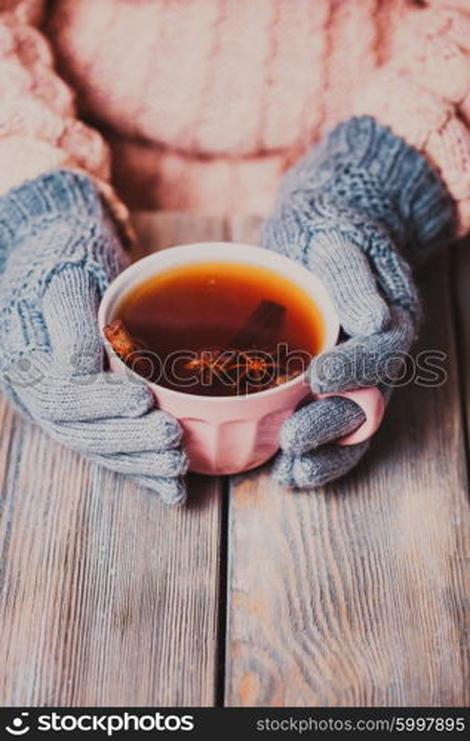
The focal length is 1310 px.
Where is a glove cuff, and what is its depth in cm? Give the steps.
Pixel: (378, 184)
Opposite edges: (313, 148), (455, 228)
Span in the image = √((455 - 313)² + (228 - 148)²) = 163 px
Actual span ≈ 8.6 cm
Depth = focal length × actual span / span in the image = 1310 × 8.6 / 163 = 69.1 cm
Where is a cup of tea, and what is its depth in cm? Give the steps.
Pixel: (226, 346)
Opposite edges: (125, 271), (359, 440)
Span in the image = √((359 - 125)² + (440 - 271)²) = 289 px
Actual span ≈ 13.2 cm
Depth = focal length × actual span / span in the image = 1310 × 13.2 / 289 = 59.8 cm
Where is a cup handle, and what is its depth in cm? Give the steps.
Pixel: (368, 408)
Opposite edges: (359, 442), (365, 389)
Span in the image = √((365 - 359)² + (442 - 389)²) = 53 px
Actual span ≈ 2.5 cm
Depth = focal length × actual span / span in the image = 1310 × 2.5 / 53 = 61.8 cm
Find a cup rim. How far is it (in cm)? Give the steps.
Pixel: (237, 252)
Opposite edges: (104, 294), (335, 311)
Span in the image = √((335 - 104)² + (311 - 294)²) = 232 px
Actual span ≈ 10.6 cm
Depth = focal length × actual span / span in the image = 1310 × 10.6 / 232 = 59.9 cm
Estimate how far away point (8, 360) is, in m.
0.613
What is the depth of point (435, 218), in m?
0.702
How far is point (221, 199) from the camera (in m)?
0.772
